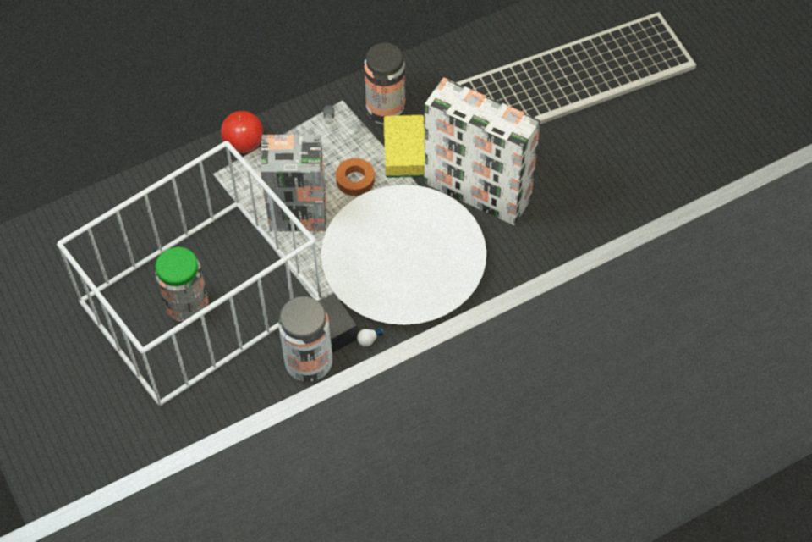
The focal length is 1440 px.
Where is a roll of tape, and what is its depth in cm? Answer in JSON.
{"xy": [354, 168], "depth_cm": 235.0}
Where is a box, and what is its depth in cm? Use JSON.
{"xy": [480, 150], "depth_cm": 219.0}
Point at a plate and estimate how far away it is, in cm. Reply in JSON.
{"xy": [403, 254], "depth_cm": 227.1}
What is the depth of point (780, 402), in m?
2.376
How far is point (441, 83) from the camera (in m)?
2.189
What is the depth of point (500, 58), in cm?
248.5
